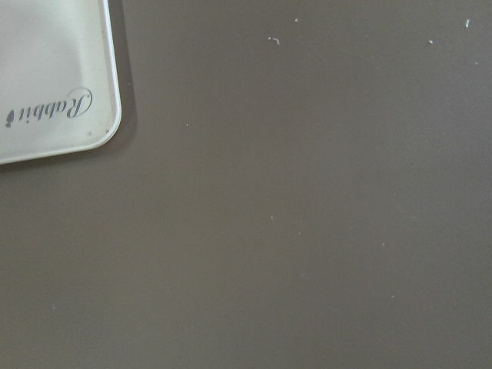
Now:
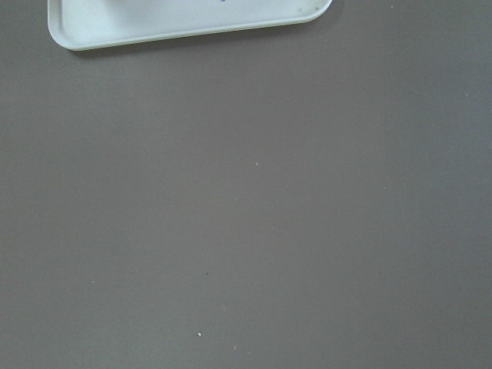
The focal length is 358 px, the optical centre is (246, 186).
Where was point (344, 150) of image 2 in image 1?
[146, 290]
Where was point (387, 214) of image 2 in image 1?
[196, 363]
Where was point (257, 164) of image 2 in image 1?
[52, 312]
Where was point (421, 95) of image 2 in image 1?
[225, 223]
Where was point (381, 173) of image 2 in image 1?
[187, 315]
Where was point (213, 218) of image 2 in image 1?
out of view
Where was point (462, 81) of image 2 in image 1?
[267, 204]
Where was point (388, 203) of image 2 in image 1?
[196, 350]
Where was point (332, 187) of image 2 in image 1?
[135, 335]
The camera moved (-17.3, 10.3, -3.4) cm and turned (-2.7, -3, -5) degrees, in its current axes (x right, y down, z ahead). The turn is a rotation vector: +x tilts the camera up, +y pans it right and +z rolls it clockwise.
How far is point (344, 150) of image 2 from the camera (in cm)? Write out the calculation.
Same point in image 1: (146, 290)
Lens distortion: small
Without the rotation = (146, 290) rotated by (2.7, 3, 5) degrees = (159, 263)
Disparity in x = 159 − 344 = -185 px
Pixels from centre = 159 − 246 = -87 px
Depth = (focal length × move right − pixels from centre × move ahead) ÷ disparity = (358 × (-17.3) − (-87) × (-3.4)) ÷ (-185) = (-6193.4 − 295.8) ÷ (-185) = -6489.2 ÷ (-185) = 35.1 cm
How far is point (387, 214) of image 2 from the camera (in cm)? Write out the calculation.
Same point in image 1: (196, 363)
Lens distortion: small
Without the rotation = (196, 363) rotated by (2.7, 3, 5) degrees = (202, 337)
Disparity in x = 202 − 387 = -185 px
Pixels from centre = 202 − 246 = -44 px
Depth = (focal length × move right − pixels from centre × move ahead) ÷ disparity = (358 × (-17.3) − (-44) × (-3.4)) ÷ (-185) = (-6193.4 − 149.6) ÷ (-185) = -6343 ÷ (-185) = 34.3 cm
